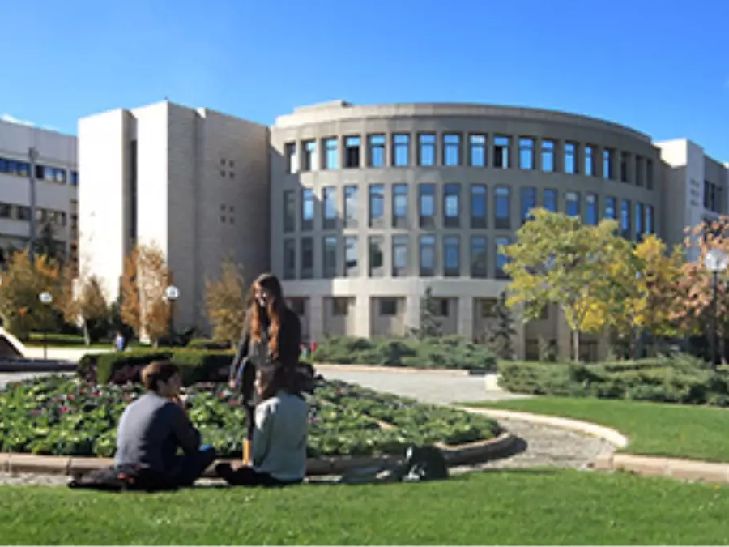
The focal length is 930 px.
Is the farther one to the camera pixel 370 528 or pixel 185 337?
pixel 185 337

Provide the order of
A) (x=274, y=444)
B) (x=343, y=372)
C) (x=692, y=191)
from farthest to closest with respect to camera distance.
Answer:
1. (x=692, y=191)
2. (x=343, y=372)
3. (x=274, y=444)

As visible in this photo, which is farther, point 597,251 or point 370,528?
point 597,251

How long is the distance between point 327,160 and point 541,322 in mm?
16785

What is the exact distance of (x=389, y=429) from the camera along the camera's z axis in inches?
495

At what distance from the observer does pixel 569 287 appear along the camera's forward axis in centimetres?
4246

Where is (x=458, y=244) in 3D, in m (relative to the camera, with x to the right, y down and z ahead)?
(5.81, -1.79, 56.71)

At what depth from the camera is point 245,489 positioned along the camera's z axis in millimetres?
7369

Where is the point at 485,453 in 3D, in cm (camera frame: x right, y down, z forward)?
(150, 222, 1142)

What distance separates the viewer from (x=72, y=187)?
78260mm

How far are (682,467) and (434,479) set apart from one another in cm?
317

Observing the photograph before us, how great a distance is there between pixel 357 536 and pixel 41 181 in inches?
2975

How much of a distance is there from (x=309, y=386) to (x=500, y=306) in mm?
46389

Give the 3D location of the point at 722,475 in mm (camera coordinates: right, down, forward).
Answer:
(3669, 2068, 9379)

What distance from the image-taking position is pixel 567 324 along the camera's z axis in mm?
57399

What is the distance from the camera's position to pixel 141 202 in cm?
5752

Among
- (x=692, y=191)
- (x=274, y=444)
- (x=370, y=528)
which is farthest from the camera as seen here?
(x=692, y=191)

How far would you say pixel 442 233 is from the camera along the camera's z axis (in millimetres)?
56443

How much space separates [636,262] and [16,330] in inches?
1306

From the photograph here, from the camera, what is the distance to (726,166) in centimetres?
7237

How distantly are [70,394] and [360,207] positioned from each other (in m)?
43.2

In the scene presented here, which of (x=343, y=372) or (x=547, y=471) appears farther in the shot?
(x=343, y=372)

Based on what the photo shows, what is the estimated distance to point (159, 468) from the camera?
716cm
